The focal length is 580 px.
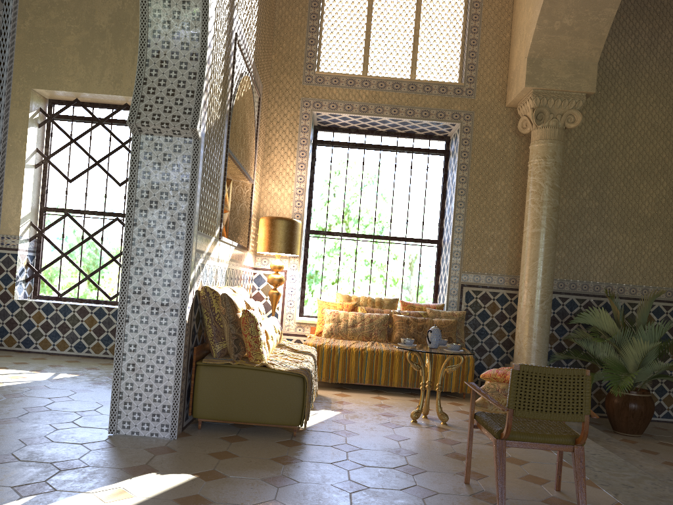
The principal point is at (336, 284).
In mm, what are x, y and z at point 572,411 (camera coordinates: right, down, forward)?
(1865, 1004, 4606)

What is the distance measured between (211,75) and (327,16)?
5.82m

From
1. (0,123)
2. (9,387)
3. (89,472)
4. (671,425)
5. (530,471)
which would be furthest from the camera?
(671,425)

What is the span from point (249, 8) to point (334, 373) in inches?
225

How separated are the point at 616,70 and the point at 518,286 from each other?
4509mm

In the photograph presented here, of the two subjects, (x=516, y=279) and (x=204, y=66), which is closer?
(x=204, y=66)

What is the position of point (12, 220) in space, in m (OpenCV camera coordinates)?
(-6.11, -1.21, 10.96)

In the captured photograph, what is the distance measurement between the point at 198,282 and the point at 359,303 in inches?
182

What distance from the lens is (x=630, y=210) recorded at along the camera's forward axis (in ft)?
36.1

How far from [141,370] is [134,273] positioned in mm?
1001

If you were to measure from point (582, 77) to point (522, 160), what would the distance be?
5.73 feet

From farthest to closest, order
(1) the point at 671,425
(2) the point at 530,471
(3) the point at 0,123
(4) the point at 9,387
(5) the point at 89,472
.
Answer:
(1) the point at 671,425
(4) the point at 9,387
(2) the point at 530,471
(5) the point at 89,472
(3) the point at 0,123

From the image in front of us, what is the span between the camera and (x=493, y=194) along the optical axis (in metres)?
11.0

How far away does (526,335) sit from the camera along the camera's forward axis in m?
10.1

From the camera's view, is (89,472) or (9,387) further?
(9,387)

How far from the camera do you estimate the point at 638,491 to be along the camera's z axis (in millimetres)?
5496

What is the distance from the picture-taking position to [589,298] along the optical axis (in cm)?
1101

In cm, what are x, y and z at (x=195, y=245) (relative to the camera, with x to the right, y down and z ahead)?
(-151, -42, 624)

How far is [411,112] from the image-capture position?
11.0 metres

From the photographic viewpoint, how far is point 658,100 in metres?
11.0

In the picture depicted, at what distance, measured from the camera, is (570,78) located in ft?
32.5

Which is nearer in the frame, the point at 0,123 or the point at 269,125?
the point at 0,123

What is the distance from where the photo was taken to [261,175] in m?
10.9
